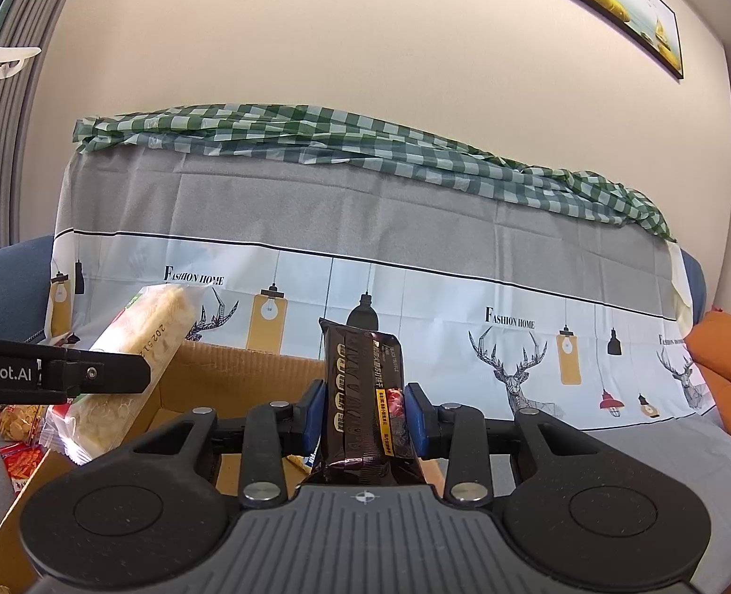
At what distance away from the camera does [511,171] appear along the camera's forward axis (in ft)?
2.281

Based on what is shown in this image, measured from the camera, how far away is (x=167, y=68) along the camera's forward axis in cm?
65.2

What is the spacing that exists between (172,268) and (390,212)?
0.425 meters

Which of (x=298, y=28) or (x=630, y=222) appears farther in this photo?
(x=630, y=222)

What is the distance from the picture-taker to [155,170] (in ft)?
1.868

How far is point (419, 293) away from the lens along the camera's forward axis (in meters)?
0.652

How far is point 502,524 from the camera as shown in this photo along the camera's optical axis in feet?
0.154

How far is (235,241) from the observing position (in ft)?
2.001

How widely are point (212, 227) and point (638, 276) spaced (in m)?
1.071

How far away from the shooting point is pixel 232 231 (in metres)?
0.610

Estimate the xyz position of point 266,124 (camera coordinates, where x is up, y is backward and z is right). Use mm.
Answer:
(326, -588, -185)

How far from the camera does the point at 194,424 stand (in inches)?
3.15

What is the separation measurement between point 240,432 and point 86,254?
2.327 feet

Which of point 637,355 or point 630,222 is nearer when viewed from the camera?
point 637,355

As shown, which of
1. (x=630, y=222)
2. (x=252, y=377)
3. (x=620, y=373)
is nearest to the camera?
(x=252, y=377)

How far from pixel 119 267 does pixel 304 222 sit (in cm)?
37.9

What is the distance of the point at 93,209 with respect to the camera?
54.0cm

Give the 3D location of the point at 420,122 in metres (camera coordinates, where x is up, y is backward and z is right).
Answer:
(0.427, -0.780, 0.134)

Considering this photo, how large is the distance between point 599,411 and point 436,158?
62.3 centimetres

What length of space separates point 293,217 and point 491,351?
45.1cm

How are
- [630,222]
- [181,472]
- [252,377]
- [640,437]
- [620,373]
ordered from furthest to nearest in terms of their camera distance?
[630,222], [620,373], [640,437], [252,377], [181,472]

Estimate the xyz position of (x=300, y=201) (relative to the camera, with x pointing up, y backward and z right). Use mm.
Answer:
(177, -626, -120)
